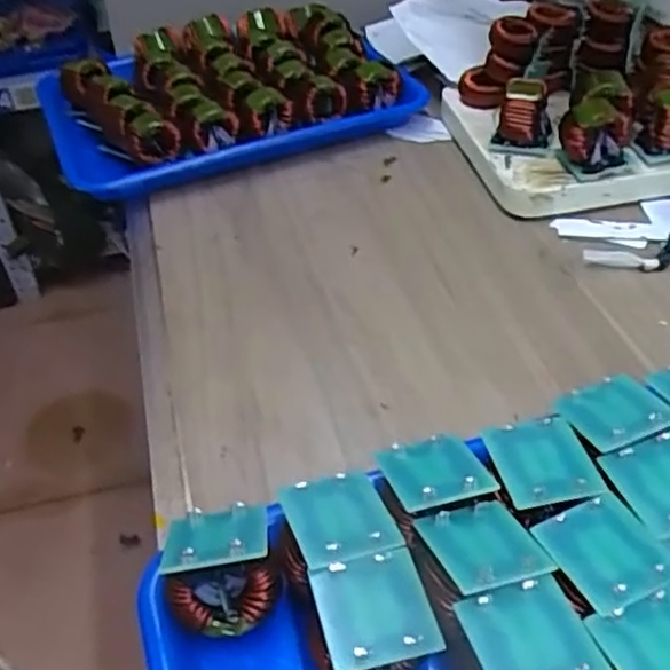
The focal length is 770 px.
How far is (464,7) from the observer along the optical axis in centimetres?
80.4

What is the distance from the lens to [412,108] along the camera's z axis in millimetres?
711

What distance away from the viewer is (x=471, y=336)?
19.99 inches

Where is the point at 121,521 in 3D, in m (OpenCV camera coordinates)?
(-0.363, 0.318, 1.315)

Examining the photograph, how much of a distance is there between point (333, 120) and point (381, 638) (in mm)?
505

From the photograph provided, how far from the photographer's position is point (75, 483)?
1.425m

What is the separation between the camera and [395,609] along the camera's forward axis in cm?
31.2

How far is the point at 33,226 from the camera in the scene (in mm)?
1751

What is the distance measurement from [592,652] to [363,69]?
1.852 feet

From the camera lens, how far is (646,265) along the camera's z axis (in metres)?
0.552

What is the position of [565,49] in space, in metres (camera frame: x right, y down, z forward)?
(0.207, -0.256, 0.688)

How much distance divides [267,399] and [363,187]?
0.858ft

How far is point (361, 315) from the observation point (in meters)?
0.527

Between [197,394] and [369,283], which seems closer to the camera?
[197,394]

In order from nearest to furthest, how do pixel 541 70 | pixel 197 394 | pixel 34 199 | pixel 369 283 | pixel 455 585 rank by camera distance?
pixel 455 585 < pixel 197 394 < pixel 369 283 < pixel 541 70 < pixel 34 199

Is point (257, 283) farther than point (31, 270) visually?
No

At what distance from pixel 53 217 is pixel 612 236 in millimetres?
1452

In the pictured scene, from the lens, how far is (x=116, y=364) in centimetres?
181.1

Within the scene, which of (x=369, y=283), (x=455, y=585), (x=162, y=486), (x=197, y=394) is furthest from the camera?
(x=369, y=283)

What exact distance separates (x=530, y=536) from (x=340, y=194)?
0.388 metres

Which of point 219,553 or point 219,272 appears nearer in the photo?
point 219,553

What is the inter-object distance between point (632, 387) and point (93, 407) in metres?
1.291

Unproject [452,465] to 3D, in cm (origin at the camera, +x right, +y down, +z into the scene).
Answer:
(5.6, 6.2, 36.7)
